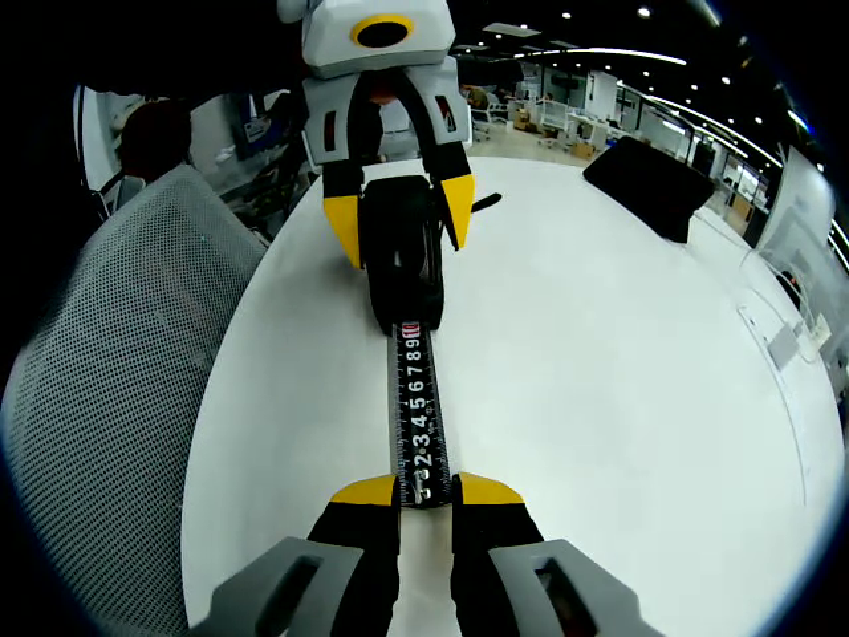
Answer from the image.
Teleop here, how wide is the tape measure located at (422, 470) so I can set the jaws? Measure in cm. roughly 2.4 cm
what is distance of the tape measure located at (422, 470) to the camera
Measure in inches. Looks like 4.5 in.
